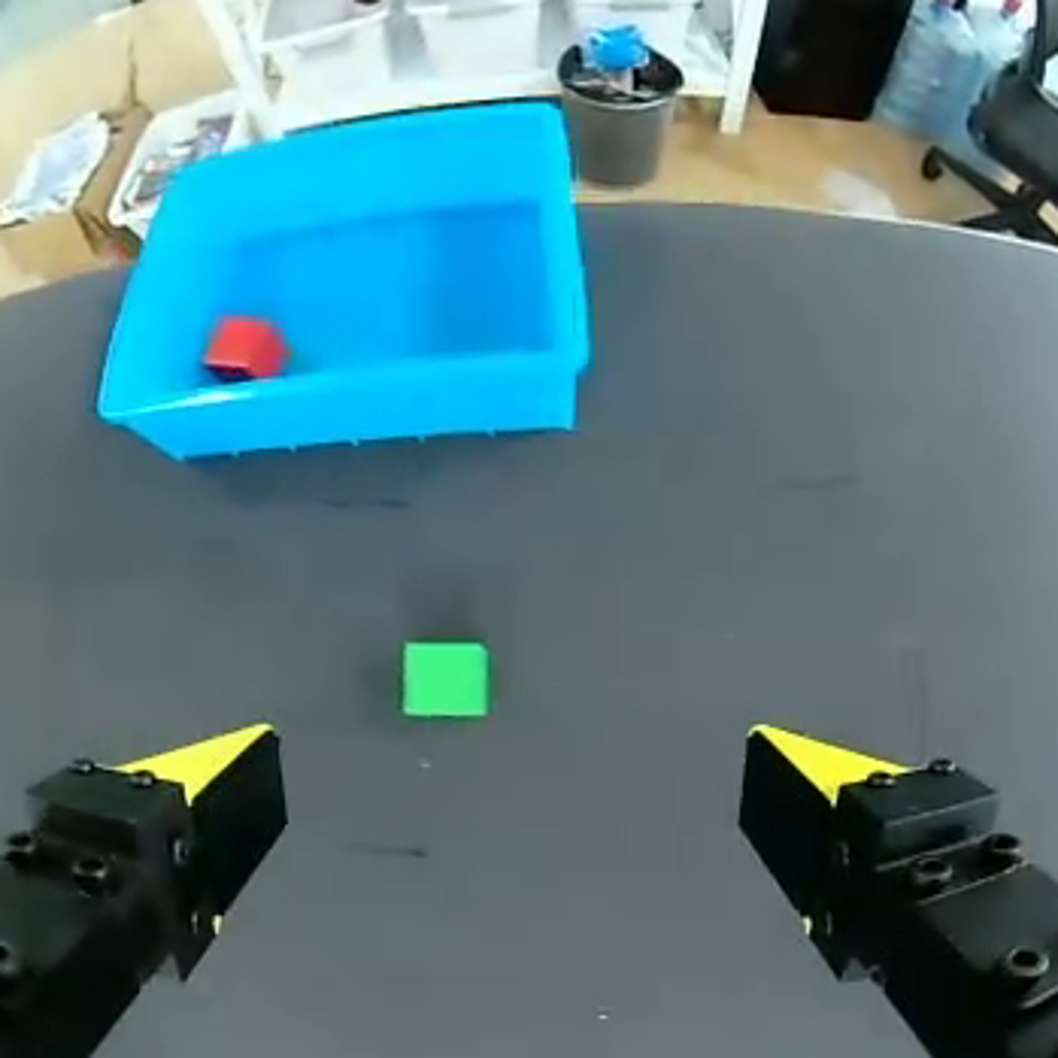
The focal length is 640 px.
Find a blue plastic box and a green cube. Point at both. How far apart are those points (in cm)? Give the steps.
Blue plastic box: pixel (365, 404), depth ≈ 26.5 cm
Green cube: pixel (444, 680), depth ≈ 24.3 cm
Difference in the image plane ≈ 11.8 cm
Depth difference = 26.5 - 24.3 = 2.2 cm
Straight-line distance = sqrt(difference in the image plane^2 + depth difference^2) = sqrt(11.8^2 + 2.2^2) = 12.0 cm
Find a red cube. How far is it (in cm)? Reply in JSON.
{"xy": [241, 347], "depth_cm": 29.3}
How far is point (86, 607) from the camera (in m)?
0.288
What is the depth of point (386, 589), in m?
0.285
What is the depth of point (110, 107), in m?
1.170
